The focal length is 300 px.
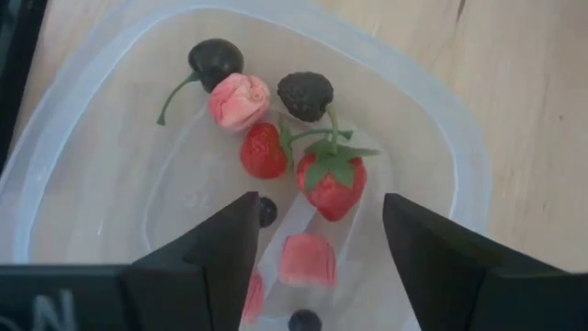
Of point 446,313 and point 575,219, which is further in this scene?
point 575,219

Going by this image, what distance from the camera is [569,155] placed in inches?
6.05

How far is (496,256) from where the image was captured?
0.062 metres

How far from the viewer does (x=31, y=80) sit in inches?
6.72

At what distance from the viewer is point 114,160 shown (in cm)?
16.4

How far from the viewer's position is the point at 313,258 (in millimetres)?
125

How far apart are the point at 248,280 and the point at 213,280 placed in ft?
0.096

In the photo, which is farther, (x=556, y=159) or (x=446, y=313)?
(x=556, y=159)

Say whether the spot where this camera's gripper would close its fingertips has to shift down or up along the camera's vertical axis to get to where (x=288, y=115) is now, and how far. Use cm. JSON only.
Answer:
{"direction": "up", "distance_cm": 4.2}

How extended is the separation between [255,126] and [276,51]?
0.172ft

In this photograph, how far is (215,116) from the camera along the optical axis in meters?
0.130

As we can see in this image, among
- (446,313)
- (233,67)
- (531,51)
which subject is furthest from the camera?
(531,51)

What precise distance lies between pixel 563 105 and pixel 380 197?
0.356 feet

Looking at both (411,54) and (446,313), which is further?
(411,54)

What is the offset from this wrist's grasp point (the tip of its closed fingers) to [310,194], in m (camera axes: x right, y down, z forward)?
(-0.003, -0.006, 0.015)

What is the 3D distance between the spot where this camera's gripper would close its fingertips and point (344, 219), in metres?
0.049

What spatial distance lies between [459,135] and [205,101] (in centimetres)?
13.7

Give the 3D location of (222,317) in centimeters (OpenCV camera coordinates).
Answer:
(-1.6, 3.6, 7.0)

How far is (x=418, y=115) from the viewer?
15.8 centimetres

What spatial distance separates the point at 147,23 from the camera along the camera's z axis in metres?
0.168

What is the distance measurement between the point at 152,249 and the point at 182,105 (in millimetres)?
80

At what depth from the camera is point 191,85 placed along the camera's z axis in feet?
0.531

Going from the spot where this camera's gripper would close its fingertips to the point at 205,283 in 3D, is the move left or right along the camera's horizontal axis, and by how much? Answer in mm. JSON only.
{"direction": "left", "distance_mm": 28}

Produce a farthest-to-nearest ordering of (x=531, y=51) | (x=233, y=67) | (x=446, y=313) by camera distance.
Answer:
(x=531, y=51)
(x=233, y=67)
(x=446, y=313)

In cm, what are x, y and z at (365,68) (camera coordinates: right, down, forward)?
(4.0, -5.2, 16.1)

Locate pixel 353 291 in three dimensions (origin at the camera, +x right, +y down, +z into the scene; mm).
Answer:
(32, 66, 153)

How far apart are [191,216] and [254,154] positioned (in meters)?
0.054
